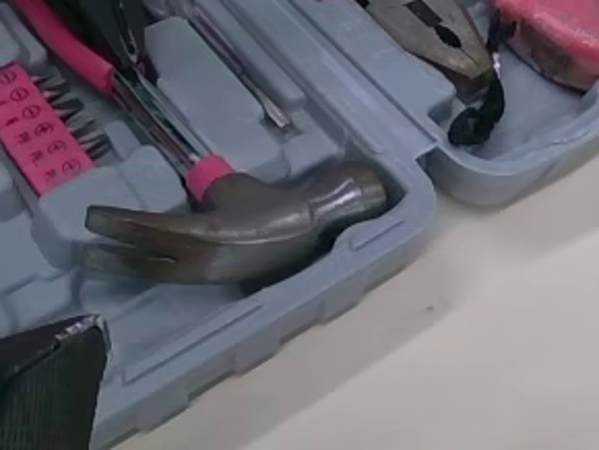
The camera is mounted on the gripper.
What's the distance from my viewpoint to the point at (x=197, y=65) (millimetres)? 237
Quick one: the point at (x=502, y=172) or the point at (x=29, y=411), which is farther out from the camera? point at (x=502, y=172)
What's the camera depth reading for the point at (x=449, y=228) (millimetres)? 220
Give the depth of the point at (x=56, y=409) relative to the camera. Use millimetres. 84
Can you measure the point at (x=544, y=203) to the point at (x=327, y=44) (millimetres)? 77
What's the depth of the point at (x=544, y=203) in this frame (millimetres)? 225
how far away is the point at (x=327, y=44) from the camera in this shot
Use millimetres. 240
